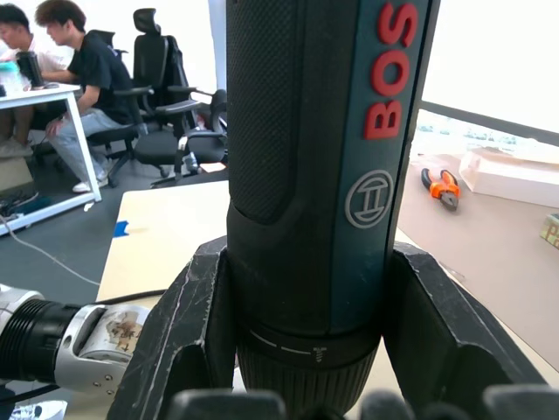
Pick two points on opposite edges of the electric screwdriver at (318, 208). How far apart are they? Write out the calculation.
Actual size ≈ 3.3 cm
Edge pixels: (230, 208), (397, 208)
Apparent size = 397 - 230 = 167 px
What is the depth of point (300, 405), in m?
0.079
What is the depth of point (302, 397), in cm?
7.8
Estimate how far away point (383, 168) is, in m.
0.061
